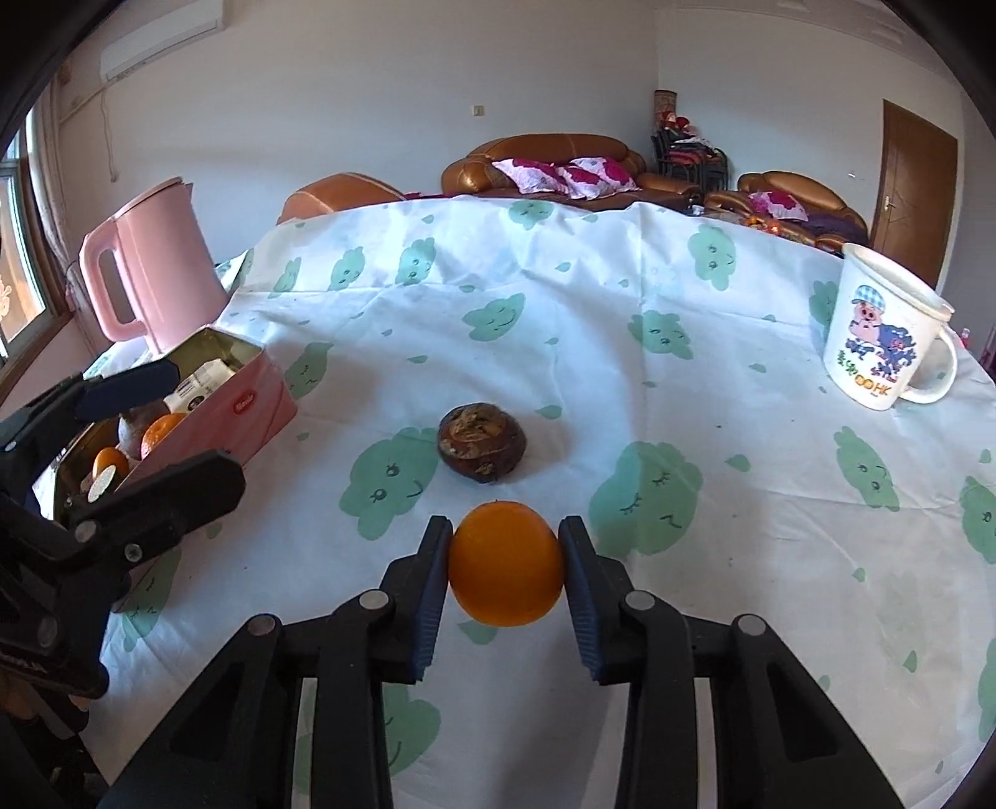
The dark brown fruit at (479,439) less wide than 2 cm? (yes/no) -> No.
